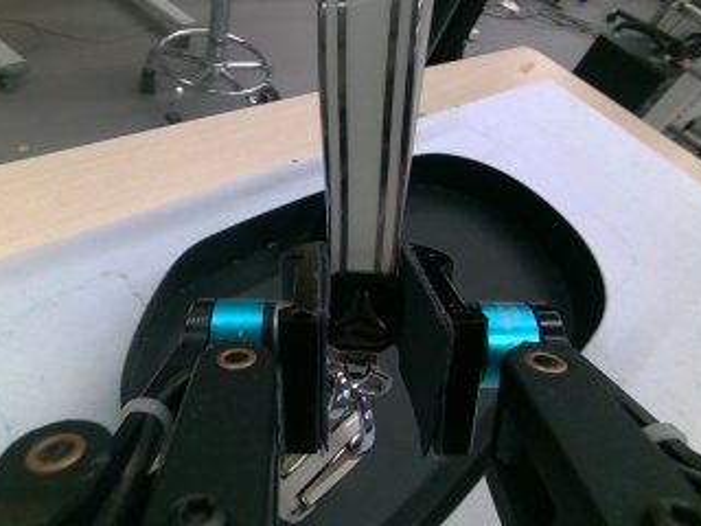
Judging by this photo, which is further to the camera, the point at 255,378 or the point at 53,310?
the point at 53,310

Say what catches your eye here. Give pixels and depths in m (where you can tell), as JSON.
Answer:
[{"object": "shiny metal clasp", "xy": [334, 437]}, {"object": "white strap", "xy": [369, 132], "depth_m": 0.079}]

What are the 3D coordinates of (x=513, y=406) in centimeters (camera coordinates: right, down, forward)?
(2.3, 2.0, 6.8)

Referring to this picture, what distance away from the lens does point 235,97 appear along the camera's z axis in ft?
4.880

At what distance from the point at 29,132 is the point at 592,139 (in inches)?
49.39

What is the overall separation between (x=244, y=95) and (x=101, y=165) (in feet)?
4.247

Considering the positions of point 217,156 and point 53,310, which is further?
point 217,156

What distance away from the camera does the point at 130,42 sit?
1523mm

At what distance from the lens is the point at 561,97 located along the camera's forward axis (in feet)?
1.802

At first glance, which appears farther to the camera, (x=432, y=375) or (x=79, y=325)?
(x=79, y=325)

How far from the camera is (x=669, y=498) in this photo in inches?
1.86

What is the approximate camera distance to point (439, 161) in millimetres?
337

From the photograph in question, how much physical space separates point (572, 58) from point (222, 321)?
299.3 cm

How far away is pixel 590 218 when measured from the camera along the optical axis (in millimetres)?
403

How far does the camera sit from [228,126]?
14.06 inches

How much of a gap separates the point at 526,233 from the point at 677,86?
1.865 meters

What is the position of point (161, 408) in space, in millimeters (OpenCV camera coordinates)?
(-27, 21, 66)

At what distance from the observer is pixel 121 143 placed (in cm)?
31.0
